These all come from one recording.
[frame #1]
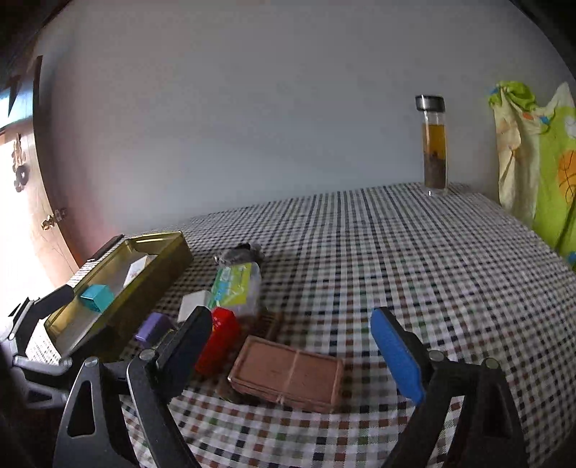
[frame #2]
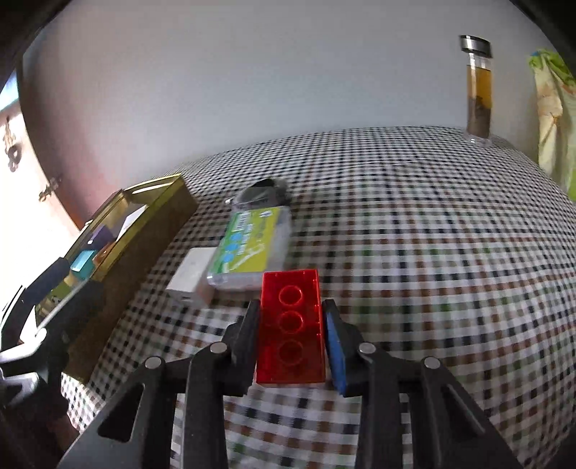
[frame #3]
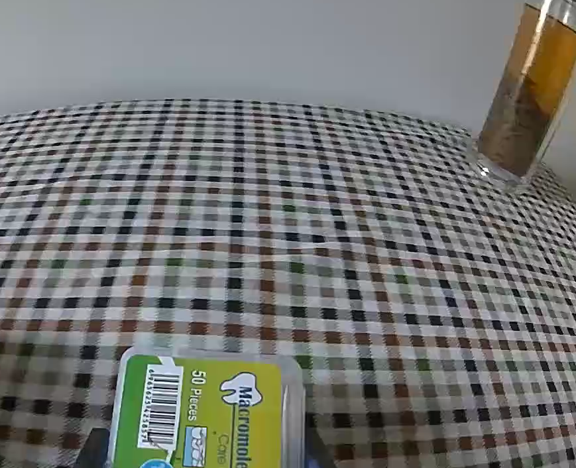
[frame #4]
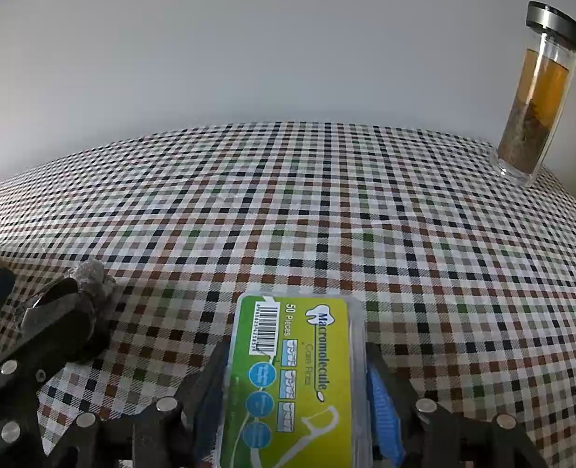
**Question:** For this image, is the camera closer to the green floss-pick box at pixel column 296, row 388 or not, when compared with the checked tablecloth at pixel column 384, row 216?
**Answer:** Yes.

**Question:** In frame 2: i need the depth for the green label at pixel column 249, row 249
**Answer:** 0.15 metres.

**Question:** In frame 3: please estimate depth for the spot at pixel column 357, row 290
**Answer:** 0.18 metres.

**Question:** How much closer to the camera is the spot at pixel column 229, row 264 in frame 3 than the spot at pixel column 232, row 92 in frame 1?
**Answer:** 0.23 metres.

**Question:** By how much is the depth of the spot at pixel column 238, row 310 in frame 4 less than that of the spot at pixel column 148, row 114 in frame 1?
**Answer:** 0.33 metres.

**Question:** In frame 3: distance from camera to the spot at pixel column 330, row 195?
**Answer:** 0.24 metres.

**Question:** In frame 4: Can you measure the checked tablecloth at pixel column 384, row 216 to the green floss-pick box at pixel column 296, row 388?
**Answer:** 0.14 metres.

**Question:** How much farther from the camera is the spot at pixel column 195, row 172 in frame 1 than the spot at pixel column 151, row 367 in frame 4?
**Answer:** 0.41 metres.

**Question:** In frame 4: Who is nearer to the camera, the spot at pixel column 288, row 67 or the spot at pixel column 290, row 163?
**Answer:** The spot at pixel column 290, row 163.

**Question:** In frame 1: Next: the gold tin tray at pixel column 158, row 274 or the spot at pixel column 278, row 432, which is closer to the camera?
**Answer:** The spot at pixel column 278, row 432.

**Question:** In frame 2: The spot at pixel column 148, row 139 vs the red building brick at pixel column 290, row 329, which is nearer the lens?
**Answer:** The red building brick at pixel column 290, row 329.

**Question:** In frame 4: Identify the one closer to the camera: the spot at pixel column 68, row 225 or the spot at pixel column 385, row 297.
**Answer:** The spot at pixel column 385, row 297.

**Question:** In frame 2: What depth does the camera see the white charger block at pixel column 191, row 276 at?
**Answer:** 0.16 metres.

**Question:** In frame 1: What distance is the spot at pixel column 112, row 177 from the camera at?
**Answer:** 0.55 metres.

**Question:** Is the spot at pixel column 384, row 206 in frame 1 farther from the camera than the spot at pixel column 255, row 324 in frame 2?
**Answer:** Yes.

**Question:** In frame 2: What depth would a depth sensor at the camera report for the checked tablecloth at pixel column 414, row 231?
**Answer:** 0.16 metres.

